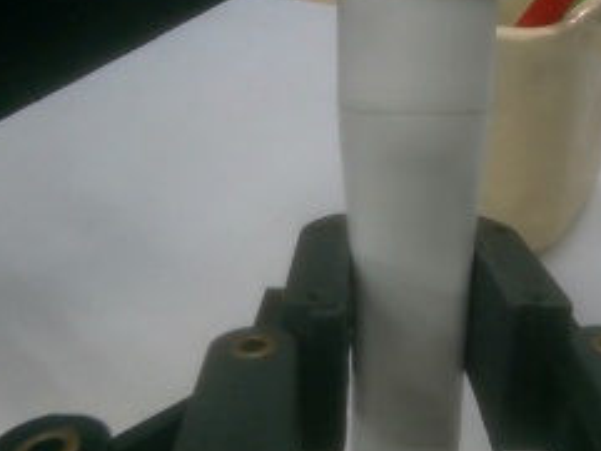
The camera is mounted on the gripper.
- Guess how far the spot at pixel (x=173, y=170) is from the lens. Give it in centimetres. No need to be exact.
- 36 cm
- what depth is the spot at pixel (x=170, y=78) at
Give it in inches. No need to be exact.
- 18 in
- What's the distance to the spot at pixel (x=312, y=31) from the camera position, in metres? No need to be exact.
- 0.48 m
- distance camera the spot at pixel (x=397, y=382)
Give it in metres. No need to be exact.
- 0.08 m
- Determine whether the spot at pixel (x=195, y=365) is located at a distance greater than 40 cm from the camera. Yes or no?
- no
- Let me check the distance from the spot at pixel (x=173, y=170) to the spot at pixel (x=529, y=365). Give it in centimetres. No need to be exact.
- 32 cm
